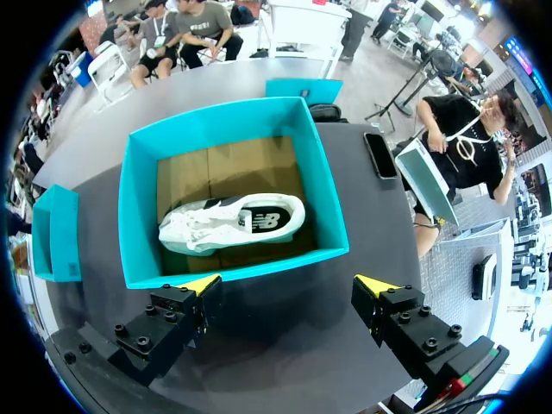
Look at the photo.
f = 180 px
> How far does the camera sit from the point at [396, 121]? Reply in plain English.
The point at [396, 121] sits 163.3 cm from the camera.
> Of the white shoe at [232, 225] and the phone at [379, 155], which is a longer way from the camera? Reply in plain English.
Of the pair the white shoe at [232, 225] and the phone at [379, 155], the one farther out is the phone.
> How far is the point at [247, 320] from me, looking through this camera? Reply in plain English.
The point at [247, 320] appears at a camera distance of 33.9 cm.
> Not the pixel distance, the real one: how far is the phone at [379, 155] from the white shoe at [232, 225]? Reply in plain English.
The direct distance between the phone at [379, 155] and the white shoe at [232, 225] works out to 44.9 cm.
